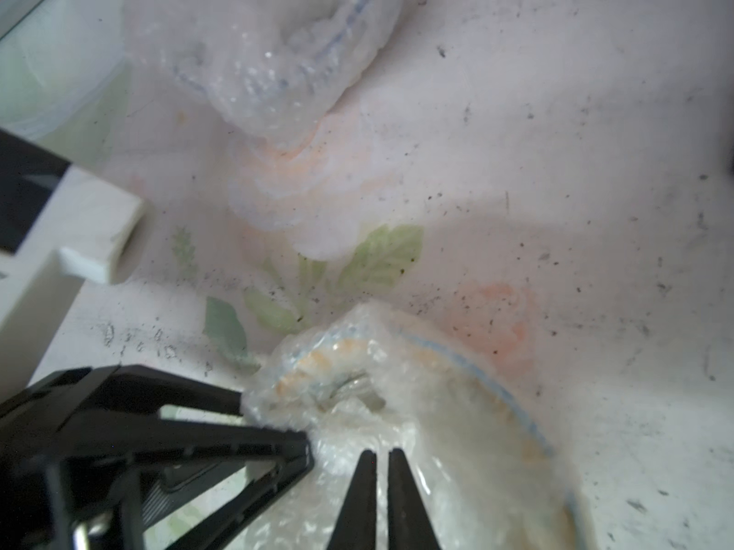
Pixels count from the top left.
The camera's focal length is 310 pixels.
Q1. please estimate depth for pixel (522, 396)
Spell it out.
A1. fourteen centimetres

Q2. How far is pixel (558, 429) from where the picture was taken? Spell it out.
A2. thirteen centimetres

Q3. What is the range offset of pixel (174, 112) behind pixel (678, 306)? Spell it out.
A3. ten centimetres

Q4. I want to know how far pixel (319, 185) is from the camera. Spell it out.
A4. eighteen centimetres

